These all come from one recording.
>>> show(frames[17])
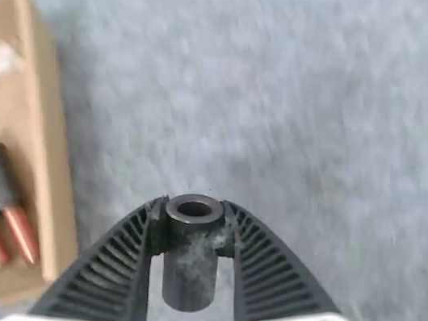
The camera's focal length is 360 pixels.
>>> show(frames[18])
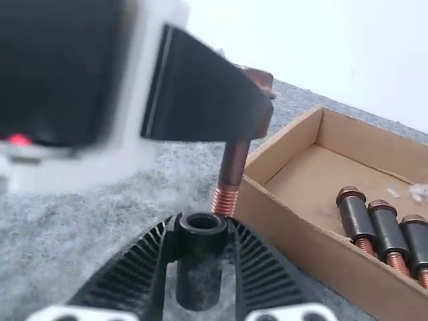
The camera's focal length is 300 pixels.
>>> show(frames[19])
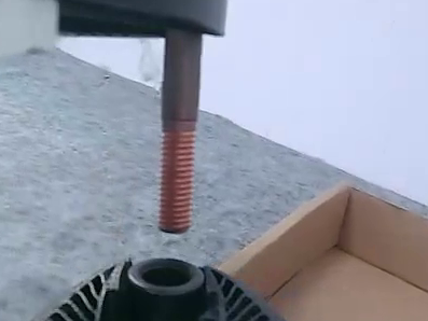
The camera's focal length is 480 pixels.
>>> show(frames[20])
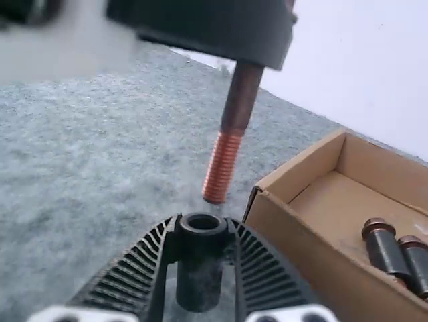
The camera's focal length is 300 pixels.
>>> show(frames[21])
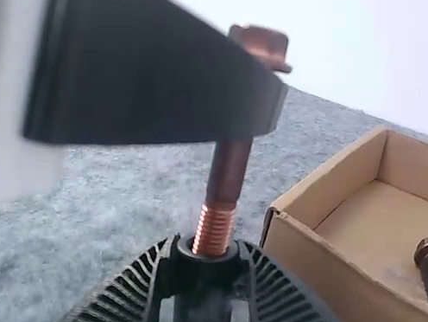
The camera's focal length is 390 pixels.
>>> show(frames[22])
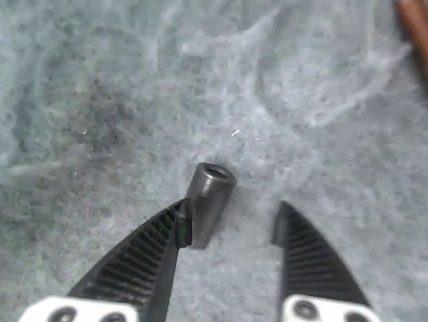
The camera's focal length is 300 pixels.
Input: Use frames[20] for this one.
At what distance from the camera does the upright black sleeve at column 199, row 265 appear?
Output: about 115mm
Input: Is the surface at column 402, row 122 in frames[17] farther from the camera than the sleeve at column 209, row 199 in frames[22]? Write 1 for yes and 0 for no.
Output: 1
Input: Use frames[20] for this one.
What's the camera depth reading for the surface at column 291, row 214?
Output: about 150mm
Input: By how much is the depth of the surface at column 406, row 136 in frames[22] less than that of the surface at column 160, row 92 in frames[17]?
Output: 104mm
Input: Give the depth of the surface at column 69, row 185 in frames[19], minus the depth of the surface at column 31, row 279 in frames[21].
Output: 113mm
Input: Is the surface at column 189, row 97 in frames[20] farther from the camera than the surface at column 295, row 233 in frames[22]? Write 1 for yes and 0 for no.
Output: 1
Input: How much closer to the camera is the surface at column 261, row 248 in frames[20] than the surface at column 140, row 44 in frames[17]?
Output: 151mm
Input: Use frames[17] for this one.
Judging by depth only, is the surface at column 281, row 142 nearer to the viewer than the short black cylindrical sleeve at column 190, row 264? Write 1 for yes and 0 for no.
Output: 0
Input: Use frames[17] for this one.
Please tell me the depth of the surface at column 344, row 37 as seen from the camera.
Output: about 253mm
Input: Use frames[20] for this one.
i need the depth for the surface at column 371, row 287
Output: about 133mm
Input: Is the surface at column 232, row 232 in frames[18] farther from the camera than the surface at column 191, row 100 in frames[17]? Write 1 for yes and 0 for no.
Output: 0
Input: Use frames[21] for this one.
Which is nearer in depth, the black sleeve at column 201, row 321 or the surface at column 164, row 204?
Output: the black sleeve at column 201, row 321
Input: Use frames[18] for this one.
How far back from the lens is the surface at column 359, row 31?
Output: about 352mm
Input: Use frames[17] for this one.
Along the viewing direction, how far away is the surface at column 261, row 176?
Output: about 215mm
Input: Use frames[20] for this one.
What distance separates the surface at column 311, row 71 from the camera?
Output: about 399mm
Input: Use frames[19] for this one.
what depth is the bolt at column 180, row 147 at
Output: about 121mm
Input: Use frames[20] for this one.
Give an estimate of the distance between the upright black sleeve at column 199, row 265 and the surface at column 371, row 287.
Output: about 79mm
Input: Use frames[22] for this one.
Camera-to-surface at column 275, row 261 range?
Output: about 151mm
